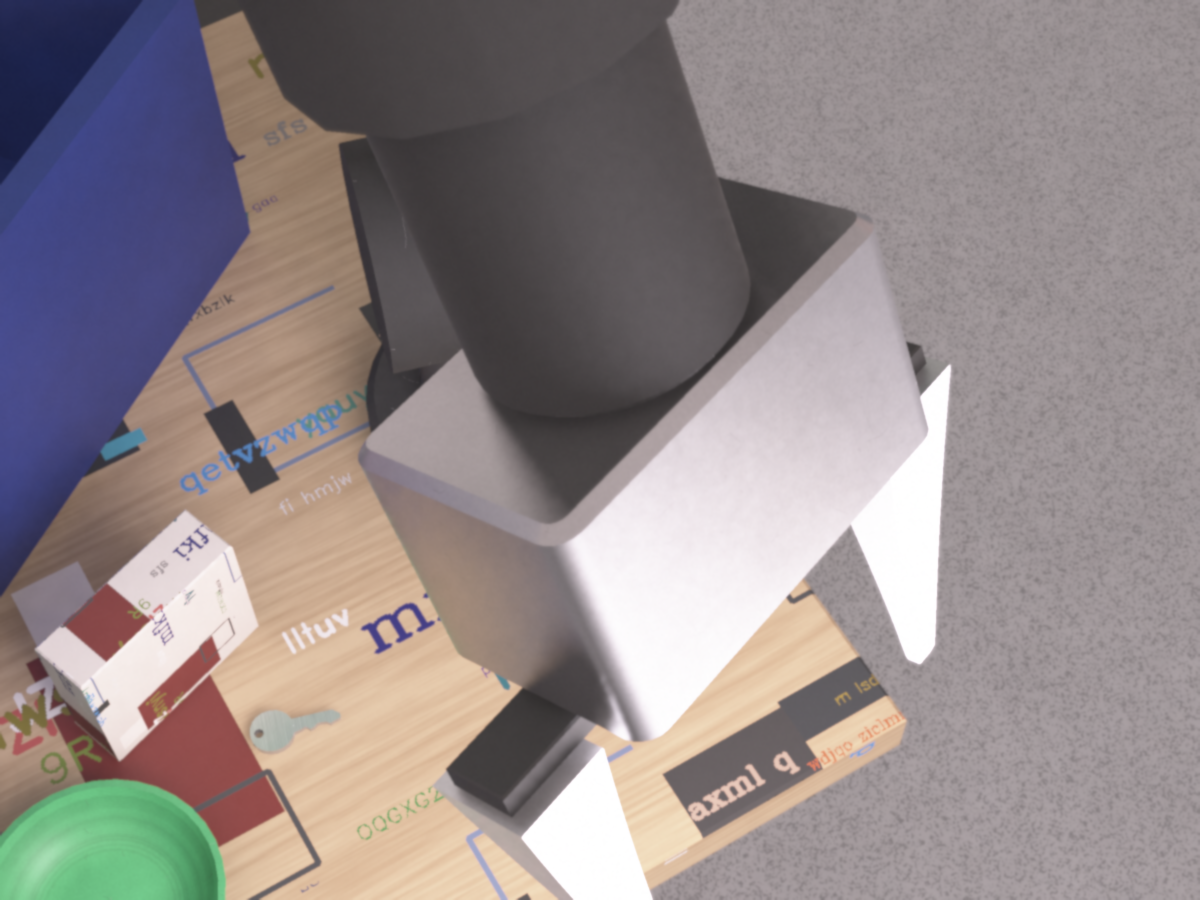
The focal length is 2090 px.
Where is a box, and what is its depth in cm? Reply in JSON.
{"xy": [150, 635], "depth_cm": 82.7}
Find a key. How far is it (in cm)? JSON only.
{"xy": [285, 728], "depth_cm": 87.4}
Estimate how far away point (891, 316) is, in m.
0.393
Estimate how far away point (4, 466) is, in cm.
87.0
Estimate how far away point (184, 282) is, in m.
0.963
